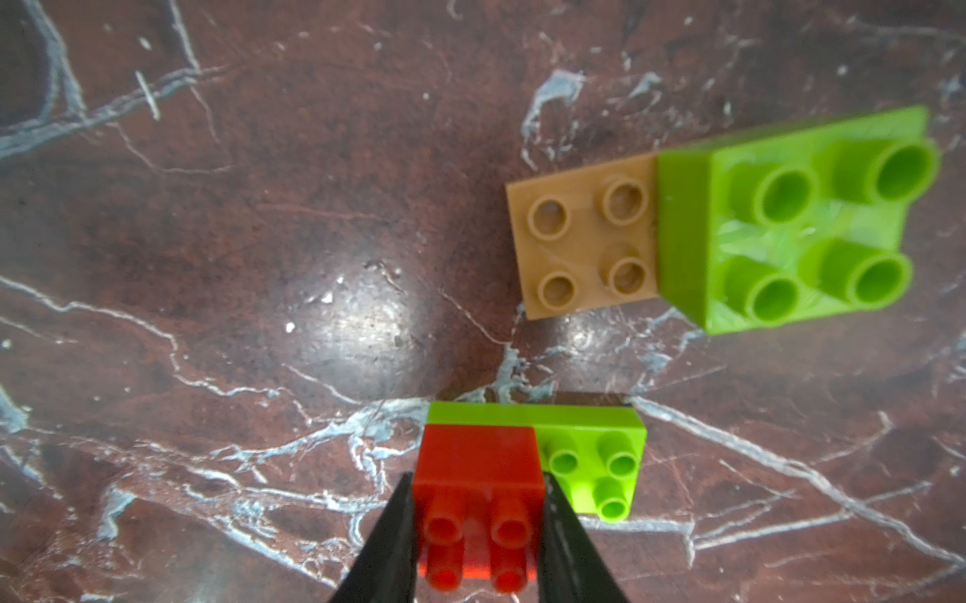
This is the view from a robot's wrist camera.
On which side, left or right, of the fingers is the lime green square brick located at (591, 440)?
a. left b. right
b.
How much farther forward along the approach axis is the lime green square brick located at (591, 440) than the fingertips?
7 millimetres
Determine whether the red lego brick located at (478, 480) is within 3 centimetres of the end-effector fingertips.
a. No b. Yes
b.
